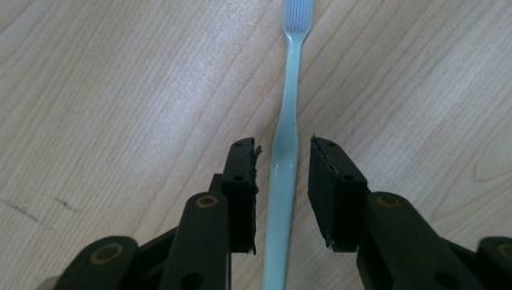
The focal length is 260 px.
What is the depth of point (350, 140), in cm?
12.8
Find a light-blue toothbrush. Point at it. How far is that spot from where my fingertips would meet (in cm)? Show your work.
Where the fingertips would meet: pixel (278, 162), depth ≈ 11.4 cm
Light-blue toothbrush: pixel (288, 115), depth ≈ 12.3 cm
Forward = object depth - fingertip depth = 12.3 - 11.4 = 0.9 cm
Right of the fingertips ≈ 0.5 cm
Down from the fingertips ≈ -2.1 cm
Total distance = √(forward² + right² + down²) = √(0.9² + 0.5² + (-2.1)²) = 2.3 cm
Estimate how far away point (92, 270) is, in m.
0.051
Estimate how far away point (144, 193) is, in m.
0.143
